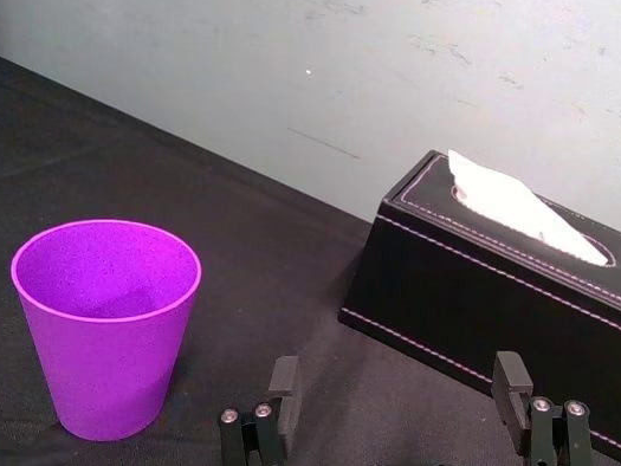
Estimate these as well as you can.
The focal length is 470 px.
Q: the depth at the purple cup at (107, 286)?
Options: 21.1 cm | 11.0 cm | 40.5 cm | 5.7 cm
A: 21.1 cm
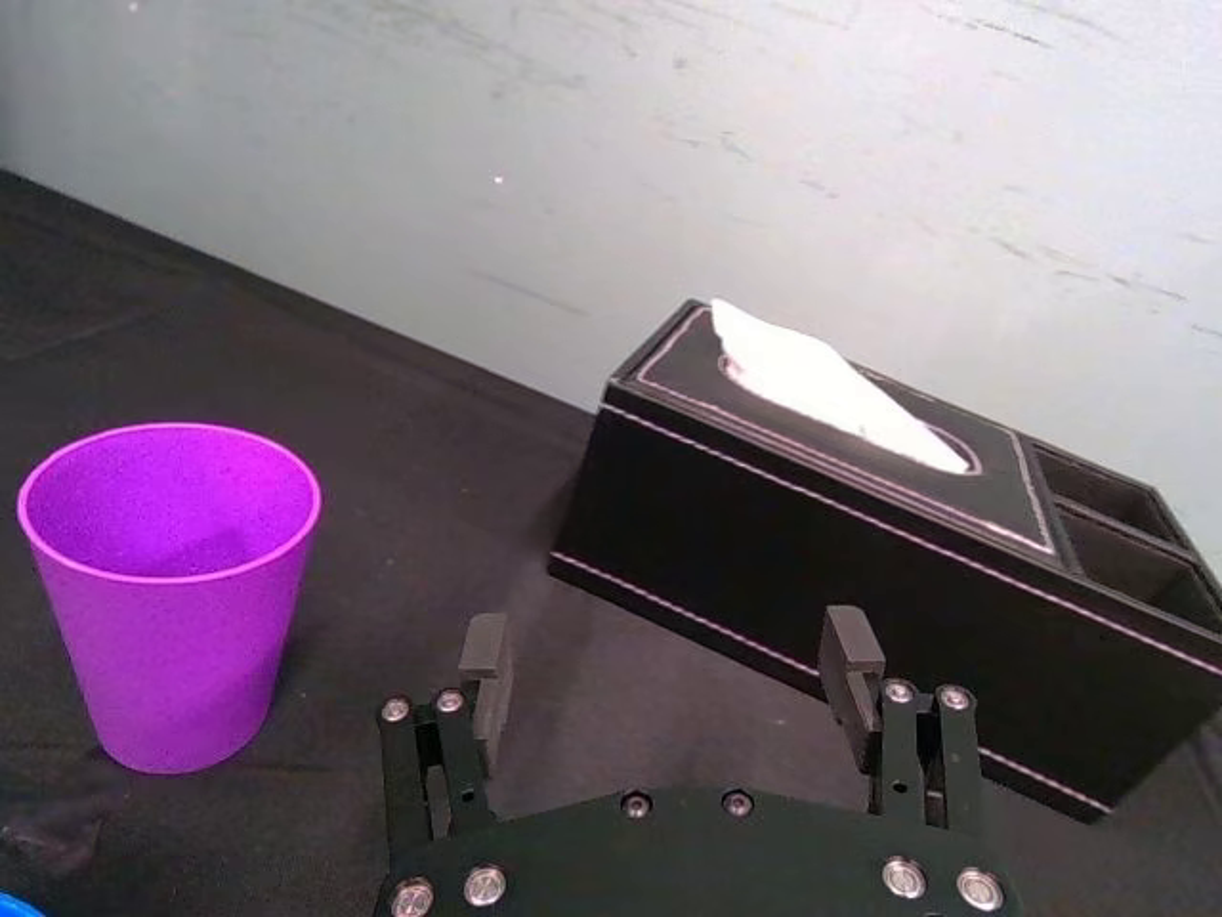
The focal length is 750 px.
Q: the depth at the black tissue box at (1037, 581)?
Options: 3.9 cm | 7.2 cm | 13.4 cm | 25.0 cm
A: 25.0 cm
